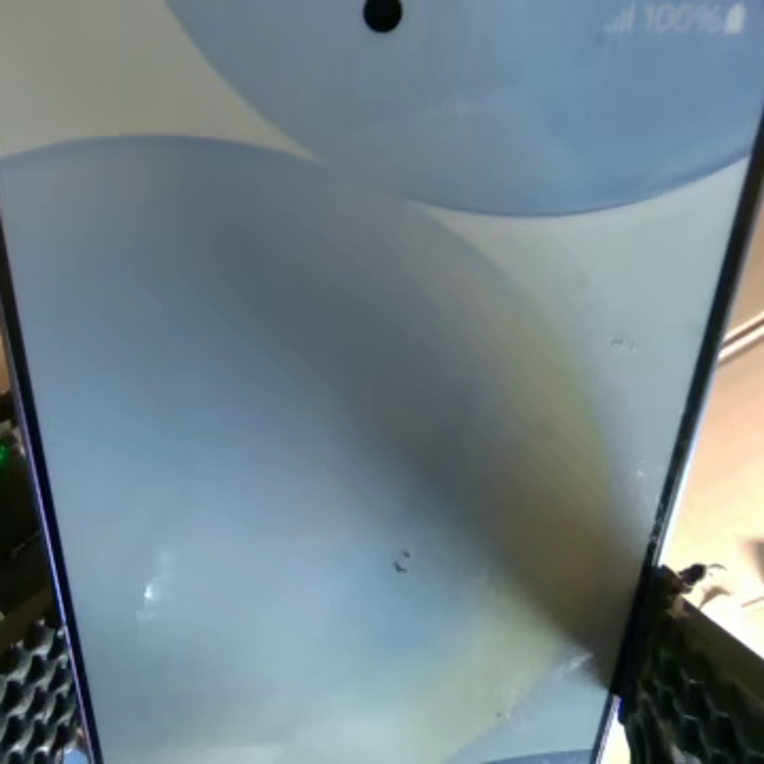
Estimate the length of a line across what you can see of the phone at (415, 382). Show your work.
True span ≈ 7.6 cm
Opposite edges: (13, 382), (705, 382)
Span in the image = 705 - 13 = 692 px
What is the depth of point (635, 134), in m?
0.07
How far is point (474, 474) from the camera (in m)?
0.08
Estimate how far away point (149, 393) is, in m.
0.07
